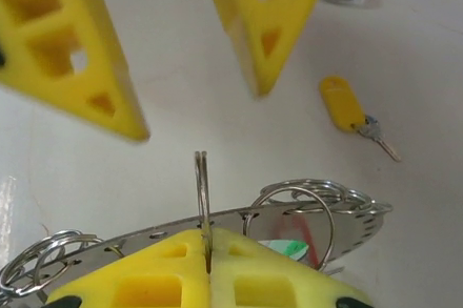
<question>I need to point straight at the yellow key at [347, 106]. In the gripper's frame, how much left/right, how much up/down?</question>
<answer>Right by 10.0 cm, then down by 6.2 cm.</answer>
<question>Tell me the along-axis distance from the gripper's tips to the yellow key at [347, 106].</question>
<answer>19.4 cm.</answer>
